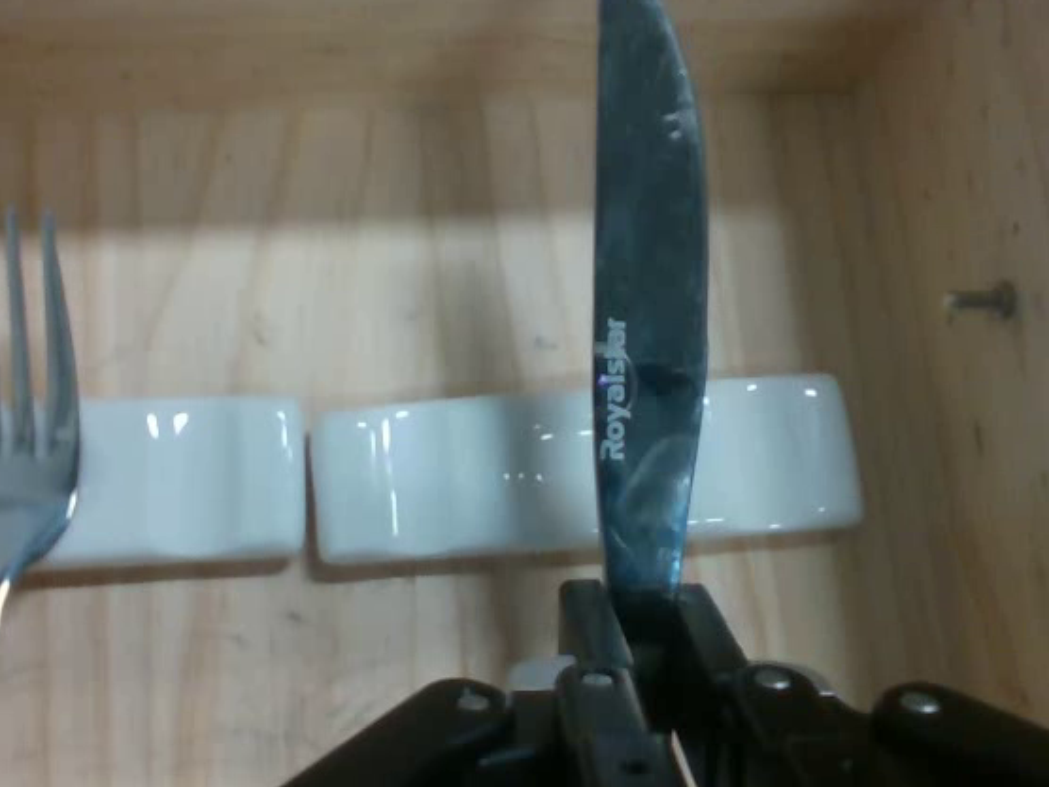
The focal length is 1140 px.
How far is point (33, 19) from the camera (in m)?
0.227
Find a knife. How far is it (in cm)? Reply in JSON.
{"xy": [651, 327], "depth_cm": 17.4}
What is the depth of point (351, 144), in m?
0.264
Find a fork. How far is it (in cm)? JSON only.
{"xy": [4, 461], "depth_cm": 22.8}
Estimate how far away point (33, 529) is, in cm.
22.6
